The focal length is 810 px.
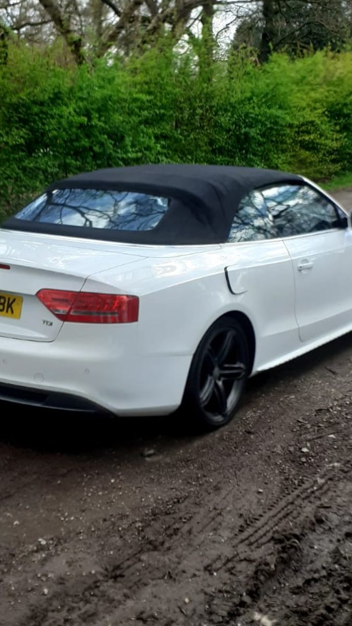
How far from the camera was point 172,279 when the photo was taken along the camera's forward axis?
4.17 meters

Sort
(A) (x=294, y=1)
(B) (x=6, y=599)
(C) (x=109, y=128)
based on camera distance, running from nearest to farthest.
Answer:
(B) (x=6, y=599), (C) (x=109, y=128), (A) (x=294, y=1)

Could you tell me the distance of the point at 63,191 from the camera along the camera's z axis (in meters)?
5.19

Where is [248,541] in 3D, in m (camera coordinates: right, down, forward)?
(0.32, 1.00, 3.53)

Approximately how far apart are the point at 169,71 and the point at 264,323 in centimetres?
960

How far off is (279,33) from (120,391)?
1058 inches

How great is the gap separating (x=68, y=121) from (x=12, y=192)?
50.7 inches

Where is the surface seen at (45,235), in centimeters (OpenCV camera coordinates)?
(-76, -45, 470)

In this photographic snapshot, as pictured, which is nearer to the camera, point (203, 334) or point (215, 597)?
point (215, 597)

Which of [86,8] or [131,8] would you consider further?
[86,8]

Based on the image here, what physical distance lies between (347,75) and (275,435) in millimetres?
17068

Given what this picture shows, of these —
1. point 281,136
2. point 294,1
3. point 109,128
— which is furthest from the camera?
point 294,1

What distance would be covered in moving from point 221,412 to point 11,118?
762 cm

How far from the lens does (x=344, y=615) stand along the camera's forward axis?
9.94 ft

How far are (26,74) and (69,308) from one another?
8100mm

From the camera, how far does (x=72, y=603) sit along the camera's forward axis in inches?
119

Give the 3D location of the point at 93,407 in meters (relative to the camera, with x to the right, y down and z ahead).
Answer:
(-0.41, 0.47, 3.96)

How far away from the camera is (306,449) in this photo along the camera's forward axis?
451 cm

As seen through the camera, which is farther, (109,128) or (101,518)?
(109,128)

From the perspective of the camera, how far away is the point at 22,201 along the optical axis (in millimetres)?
11689

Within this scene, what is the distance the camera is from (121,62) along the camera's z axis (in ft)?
43.6

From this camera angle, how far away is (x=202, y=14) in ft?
61.5

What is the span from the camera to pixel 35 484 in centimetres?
395
